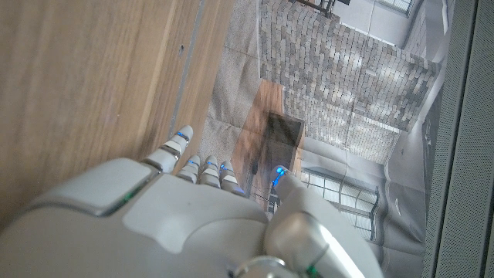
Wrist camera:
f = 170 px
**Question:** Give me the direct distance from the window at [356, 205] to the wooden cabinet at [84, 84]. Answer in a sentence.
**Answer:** The real-world distance between the window at [356, 205] and the wooden cabinet at [84, 84] is approximately 719 mm.

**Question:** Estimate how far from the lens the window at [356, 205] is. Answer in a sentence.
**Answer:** In camera coordinates, the window at [356, 205] has a depth of 584 mm.

